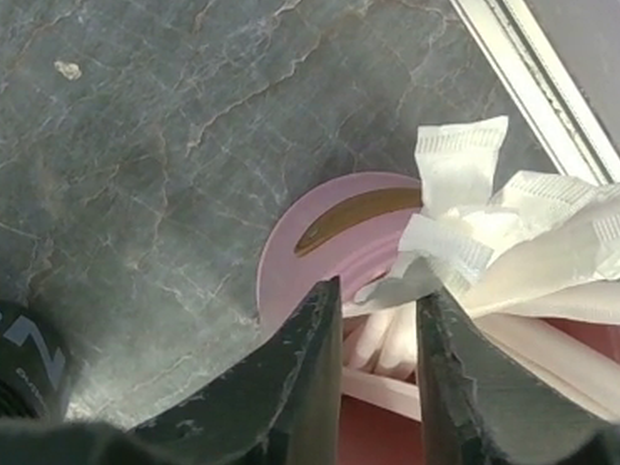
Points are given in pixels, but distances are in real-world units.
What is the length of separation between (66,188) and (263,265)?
88 mm

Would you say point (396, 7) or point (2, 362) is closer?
point (2, 362)

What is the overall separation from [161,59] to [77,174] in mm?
60

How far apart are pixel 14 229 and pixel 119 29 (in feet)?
0.311

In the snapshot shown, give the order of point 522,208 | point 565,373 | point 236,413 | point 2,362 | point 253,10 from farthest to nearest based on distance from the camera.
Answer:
point 253,10
point 2,362
point 565,373
point 522,208
point 236,413

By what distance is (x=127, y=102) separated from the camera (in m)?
0.309

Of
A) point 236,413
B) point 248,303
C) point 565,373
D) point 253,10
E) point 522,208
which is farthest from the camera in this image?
point 248,303

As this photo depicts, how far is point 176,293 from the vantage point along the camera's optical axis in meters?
0.328

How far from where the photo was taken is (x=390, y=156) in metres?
0.324

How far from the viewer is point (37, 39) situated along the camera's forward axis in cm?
30.2

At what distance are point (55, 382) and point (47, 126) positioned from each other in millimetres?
104

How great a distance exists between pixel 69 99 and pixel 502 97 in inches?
7.38

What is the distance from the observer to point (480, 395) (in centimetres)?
8.5

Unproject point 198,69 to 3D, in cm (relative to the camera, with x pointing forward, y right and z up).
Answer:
(30.9, -4.6, 6.9)

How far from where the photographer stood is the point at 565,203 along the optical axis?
0.123 meters

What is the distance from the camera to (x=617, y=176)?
35.7 centimetres

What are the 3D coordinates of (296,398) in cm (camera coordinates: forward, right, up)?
(8.7, -0.1, -2.0)

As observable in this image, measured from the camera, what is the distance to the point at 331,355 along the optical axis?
11.3cm

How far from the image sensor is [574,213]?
0.399ft

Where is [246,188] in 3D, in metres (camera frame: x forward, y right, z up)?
(0.321, -0.027, 0.020)

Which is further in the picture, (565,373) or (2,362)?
(2,362)

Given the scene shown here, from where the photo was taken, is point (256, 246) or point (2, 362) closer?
point (2, 362)

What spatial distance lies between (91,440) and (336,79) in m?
0.291
